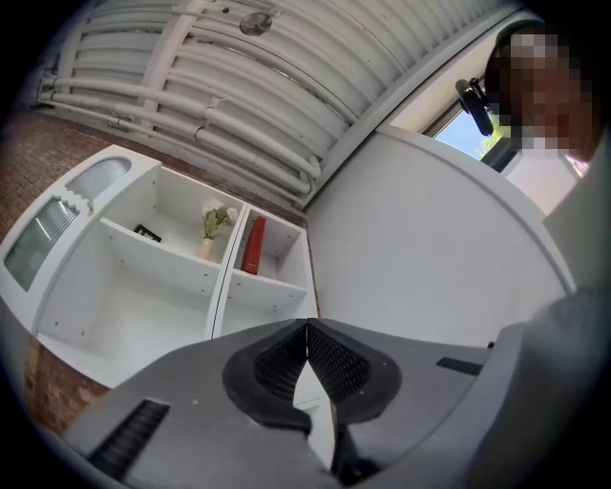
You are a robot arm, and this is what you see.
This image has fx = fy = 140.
The surface at column 201, row 332 is how far from the camera?

Approx. 36.9 centimeters

The surface at column 214, row 309 or the surface at column 341, row 244: which one is nearer the camera?

The surface at column 214, row 309

Compare the surface at column 342, row 315 with the surface at column 320, row 199: which one is closer to the camera?

The surface at column 342, row 315

How far back from the lens is the surface at column 337, row 242?

Approx. 98.5 centimeters

Check: the surface at column 420, row 296 nearer than 70 centimeters to camera? True or false?

True

How far is the surface at column 337, row 242 located from the surface at column 201, row 332?

Approx. 88.8 centimeters

